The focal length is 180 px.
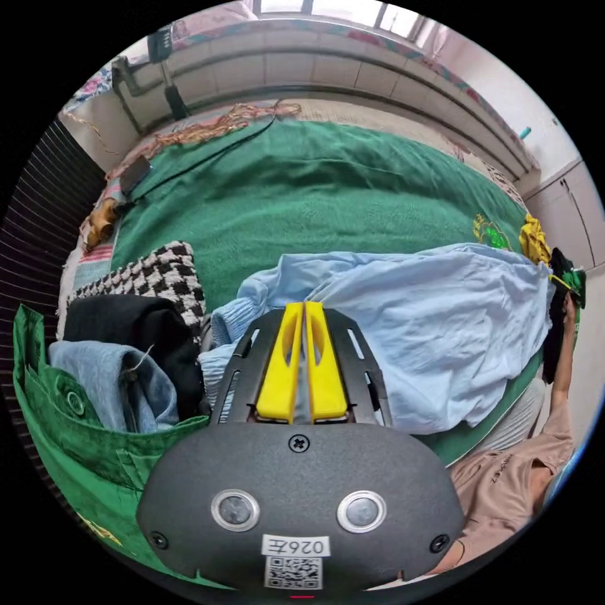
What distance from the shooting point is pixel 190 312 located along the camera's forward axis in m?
0.21

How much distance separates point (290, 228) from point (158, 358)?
30.7cm

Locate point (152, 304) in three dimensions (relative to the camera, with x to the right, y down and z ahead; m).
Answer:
(-0.151, -0.005, 0.138)

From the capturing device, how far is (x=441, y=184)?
15.27 inches

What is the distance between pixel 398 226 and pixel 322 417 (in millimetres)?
429

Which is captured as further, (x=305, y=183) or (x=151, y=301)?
(x=305, y=183)

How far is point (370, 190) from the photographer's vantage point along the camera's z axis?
0.38 meters

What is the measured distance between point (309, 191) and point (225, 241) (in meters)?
0.22

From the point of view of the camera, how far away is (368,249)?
1.077 feet

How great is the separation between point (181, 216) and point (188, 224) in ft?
0.12

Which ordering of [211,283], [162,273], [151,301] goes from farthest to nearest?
[211,283]
[162,273]
[151,301]

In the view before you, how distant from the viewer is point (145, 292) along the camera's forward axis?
18.9 centimetres

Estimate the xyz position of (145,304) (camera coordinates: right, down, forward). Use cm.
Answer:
(-15.8, -0.5, 13.5)

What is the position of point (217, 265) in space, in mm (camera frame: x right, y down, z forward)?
(-160, -81, 302)

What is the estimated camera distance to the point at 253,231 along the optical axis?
323mm

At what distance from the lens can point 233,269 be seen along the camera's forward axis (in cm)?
30.3

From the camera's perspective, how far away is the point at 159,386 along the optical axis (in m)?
0.12

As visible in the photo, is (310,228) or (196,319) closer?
(196,319)

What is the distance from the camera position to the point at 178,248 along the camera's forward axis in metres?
0.22

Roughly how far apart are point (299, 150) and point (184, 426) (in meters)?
0.55

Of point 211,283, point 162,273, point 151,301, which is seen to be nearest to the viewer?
point 151,301

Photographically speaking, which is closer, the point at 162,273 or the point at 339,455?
the point at 339,455

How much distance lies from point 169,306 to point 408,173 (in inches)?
24.74
